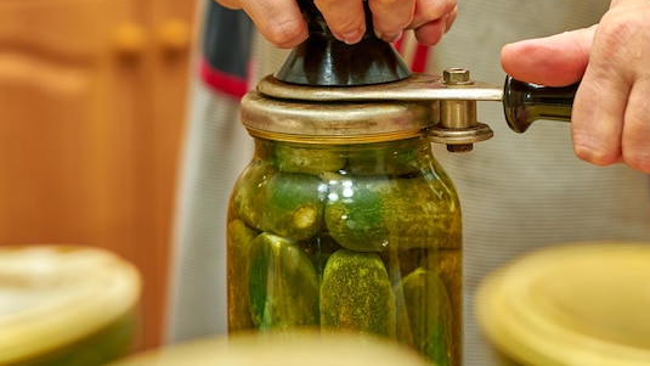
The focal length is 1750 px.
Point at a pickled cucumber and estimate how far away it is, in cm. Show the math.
Location: (391, 213)
Edge pixels: (325, 209), (459, 218)
Size in the image = sqrt((459 - 325)**2 + (218 - 209)**2) = 134 px
Real size ~ 6.3 cm
Depth = focal length * real size / size in the image = 1750 * 6.3 / 134 = 82.3 cm
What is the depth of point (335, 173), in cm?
82.0
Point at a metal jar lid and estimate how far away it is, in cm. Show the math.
Location: (335, 120)
Edge pixels: (241, 118), (435, 120)
Size in the image = sqrt((435 - 241)**2 + (120 - 118)**2) = 194 px
Real size ~ 9.0 cm
Depth = focal length * real size / size in the image = 1750 * 9.0 / 194 = 81.2 cm
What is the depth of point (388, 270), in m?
0.81
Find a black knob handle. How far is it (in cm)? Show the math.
Location: (339, 56)
Edge pixels: (293, 49), (408, 68)
Size in the image = sqrt((408 - 293)**2 + (68 - 49)**2) = 117 px
Real size ~ 5.6 cm
Depth = focal length * real size / size in the image = 1750 * 5.6 / 117 = 83.8 cm
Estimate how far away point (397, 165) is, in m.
0.83
